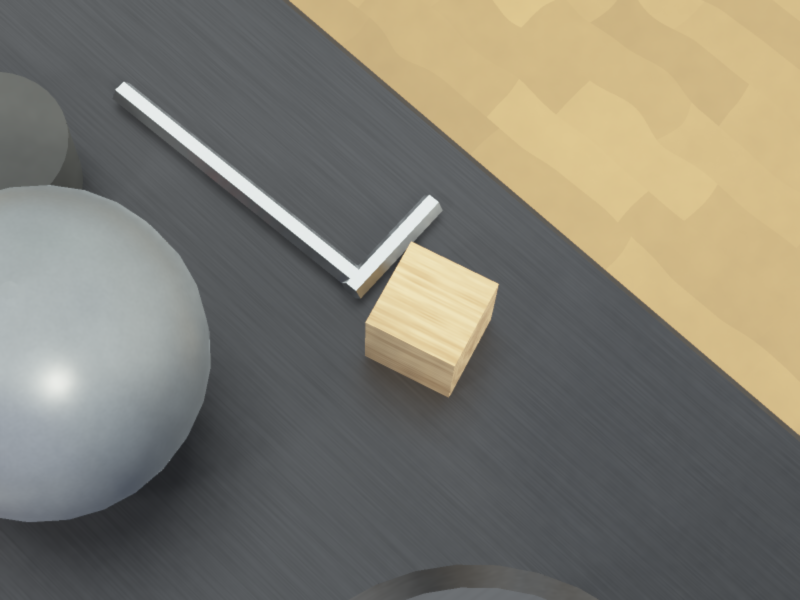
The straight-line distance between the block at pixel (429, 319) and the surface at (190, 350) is 0.056 metres.
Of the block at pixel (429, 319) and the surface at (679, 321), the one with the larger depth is the surface at (679, 321).
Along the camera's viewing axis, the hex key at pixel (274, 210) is 0.367 metres out.
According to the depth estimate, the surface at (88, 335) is 0.293 metres from the camera.
